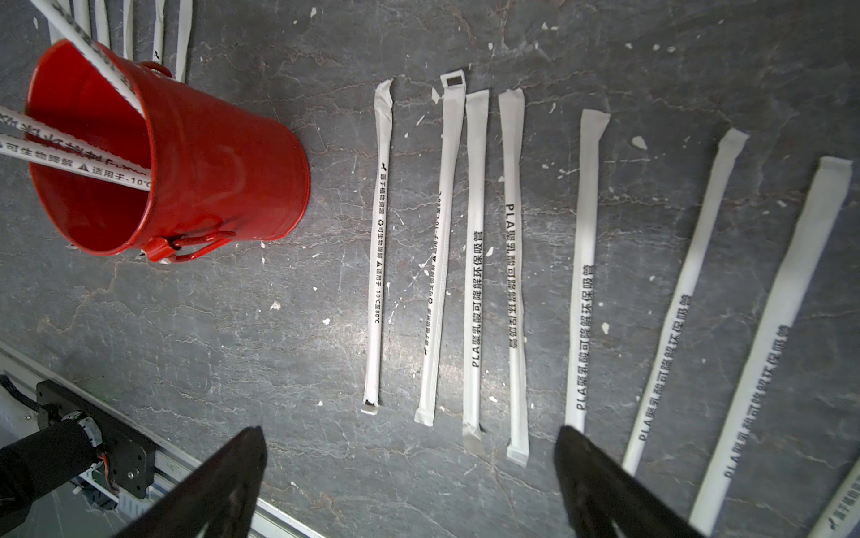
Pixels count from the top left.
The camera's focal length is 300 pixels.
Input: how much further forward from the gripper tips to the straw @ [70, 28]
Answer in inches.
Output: 3 in
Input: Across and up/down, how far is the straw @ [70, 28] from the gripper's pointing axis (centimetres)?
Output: 12 cm to the left / 11 cm up
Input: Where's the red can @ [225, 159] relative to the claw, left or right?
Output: left
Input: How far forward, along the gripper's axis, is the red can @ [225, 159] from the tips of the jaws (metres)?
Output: 0.11 m
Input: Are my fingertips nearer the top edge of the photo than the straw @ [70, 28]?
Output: no
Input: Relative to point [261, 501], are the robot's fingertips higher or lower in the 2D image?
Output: higher
